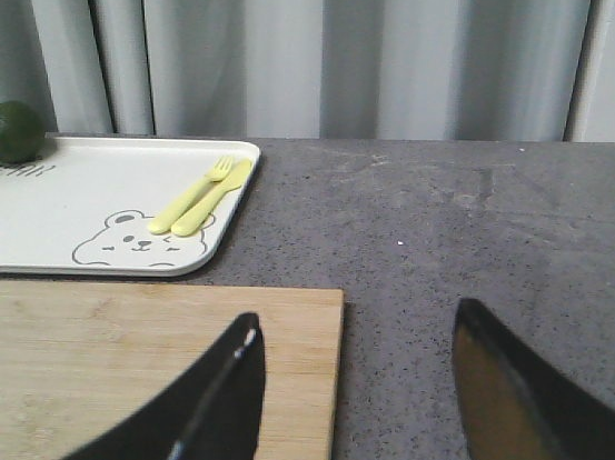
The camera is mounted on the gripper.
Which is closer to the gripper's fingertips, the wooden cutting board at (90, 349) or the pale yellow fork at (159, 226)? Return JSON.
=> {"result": "wooden cutting board"}
